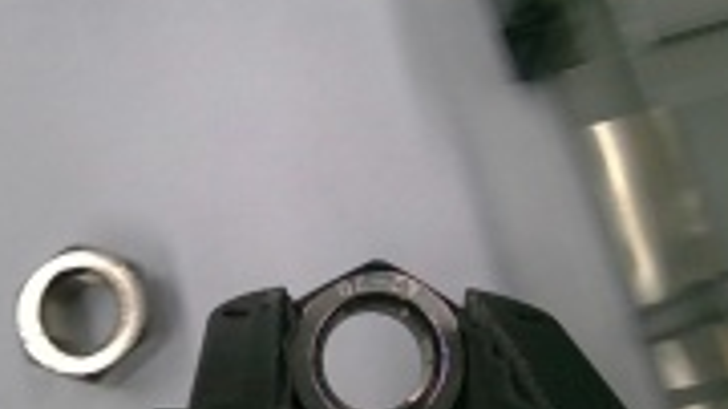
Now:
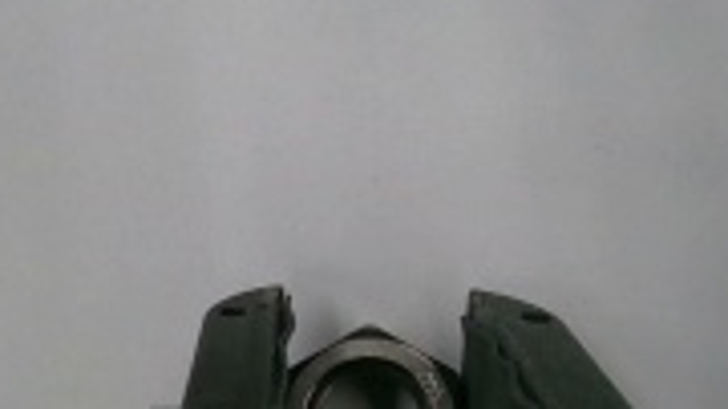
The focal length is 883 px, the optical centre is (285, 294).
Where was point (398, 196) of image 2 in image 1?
[123, 157]
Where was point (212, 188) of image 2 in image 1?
out of view
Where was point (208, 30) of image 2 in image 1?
out of view
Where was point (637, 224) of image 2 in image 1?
[292, 166]
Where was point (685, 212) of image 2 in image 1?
[326, 156]
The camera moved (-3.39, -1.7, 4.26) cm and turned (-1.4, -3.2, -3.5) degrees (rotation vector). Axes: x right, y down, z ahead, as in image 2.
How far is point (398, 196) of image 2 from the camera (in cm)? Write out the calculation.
Match in image 1: (123, 157)
Lens distortion: small
Corrected for the turn = (123, 157) rotated by (1.4, 3.2, 3.5) degrees = (182, 128)
Disparity in x = 182 − 398 = -216 px
Pixels from centre = 182 − 285 = -103 px
Depth = (focal length × move right − pixels from centre × move ahead) ÷ disparity = (883 × (-3.39) − (-103) × 4.26) ÷ (-216) = (-2993.37 − (-438.78)) ÷ (-216) = -2554.59 ÷ (-216) = 11.8 cm
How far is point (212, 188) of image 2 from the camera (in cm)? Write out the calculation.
Match in image 1: out of view, so can't triangulate
Depth by eye ≈ 12.1 cm
